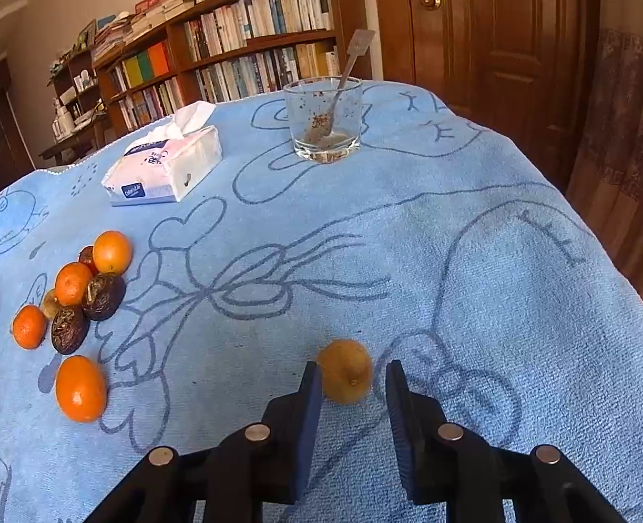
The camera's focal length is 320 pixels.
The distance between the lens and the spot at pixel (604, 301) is 11.3cm.
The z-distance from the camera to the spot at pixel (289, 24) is 97.2cm.
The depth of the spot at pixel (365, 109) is 37.1cm.
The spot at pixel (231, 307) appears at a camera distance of 19.2cm.
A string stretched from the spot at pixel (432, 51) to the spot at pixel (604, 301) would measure 121.8cm.
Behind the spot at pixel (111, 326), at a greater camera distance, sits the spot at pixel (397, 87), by 19.2cm.
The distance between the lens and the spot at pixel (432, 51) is 97.9cm.
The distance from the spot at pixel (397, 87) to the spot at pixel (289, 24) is 90.0cm.
